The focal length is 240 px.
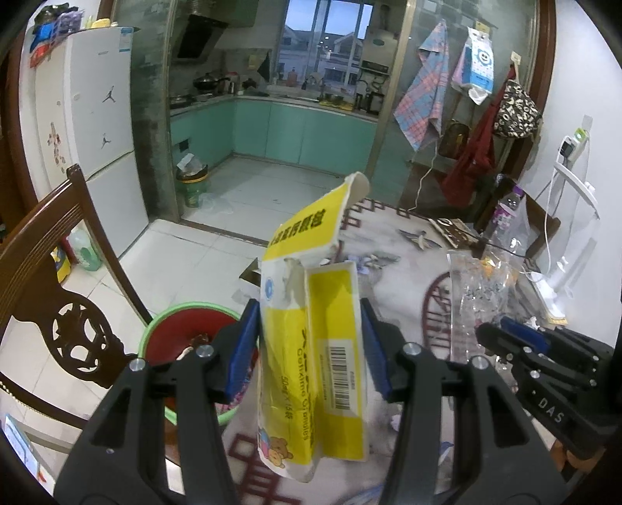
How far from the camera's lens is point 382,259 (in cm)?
51.3

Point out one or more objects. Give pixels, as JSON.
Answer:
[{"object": "yellow medicine box", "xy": [311, 350]}]

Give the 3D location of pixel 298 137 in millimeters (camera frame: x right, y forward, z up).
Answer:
(-122, 2426, 1152)

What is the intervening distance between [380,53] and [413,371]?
2977mm

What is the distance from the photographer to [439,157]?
3.210 feet

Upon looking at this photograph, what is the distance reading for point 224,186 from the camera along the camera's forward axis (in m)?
2.098

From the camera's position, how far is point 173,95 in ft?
5.828

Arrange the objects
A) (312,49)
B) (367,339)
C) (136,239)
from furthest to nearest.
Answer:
(312,49)
(136,239)
(367,339)

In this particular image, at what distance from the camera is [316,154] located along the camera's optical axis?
251.1 centimetres

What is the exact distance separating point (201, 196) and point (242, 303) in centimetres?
104.7

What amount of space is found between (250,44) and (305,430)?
11.302 ft

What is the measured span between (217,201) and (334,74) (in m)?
2.045

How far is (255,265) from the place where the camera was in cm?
120.4

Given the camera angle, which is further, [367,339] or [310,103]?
[310,103]

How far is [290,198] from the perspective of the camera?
209.2cm

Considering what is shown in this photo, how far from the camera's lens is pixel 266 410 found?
0.093 metres

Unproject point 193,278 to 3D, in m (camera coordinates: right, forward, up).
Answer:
(-0.682, 1.270, -0.204)

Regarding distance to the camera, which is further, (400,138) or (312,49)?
(312,49)
